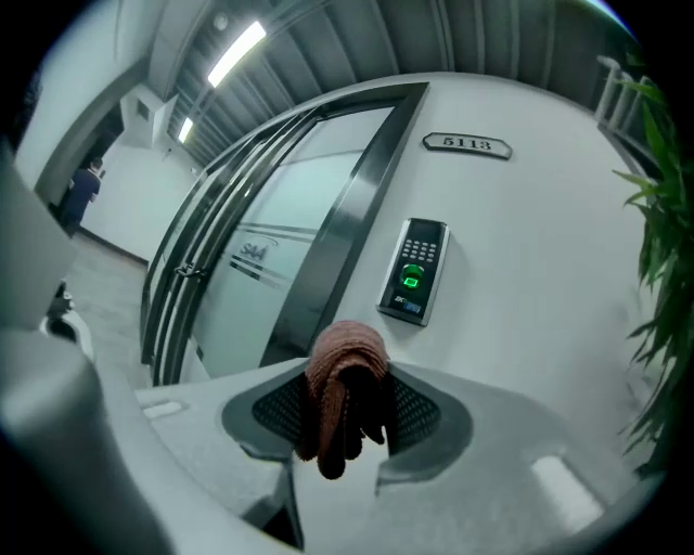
point (329, 274) depth (from camera) (centimetres): 30.6
point (475, 175) camera range (centimetres): 30.2
viewer distance to point (349, 319) (centimetres): 29.9
point (246, 220) camera distance (centimetres): 72.6
shallower of point (284, 221) and point (454, 247): point (454, 247)
point (372, 269) camera range (centimetres): 31.9
